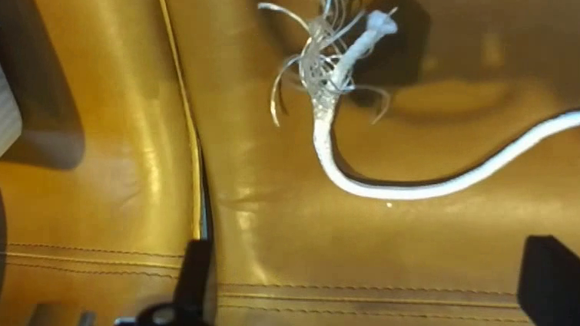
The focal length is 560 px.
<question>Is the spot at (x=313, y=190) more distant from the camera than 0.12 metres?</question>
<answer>yes</answer>
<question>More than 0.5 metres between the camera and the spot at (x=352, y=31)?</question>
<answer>no</answer>
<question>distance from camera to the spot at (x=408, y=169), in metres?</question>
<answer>0.274</answer>
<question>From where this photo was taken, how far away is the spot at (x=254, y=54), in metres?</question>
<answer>0.260</answer>
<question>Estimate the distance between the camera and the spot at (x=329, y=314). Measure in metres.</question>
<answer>0.282</answer>
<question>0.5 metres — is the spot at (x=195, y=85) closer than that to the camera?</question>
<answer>yes</answer>
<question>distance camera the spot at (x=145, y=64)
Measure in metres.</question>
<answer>0.275</answer>
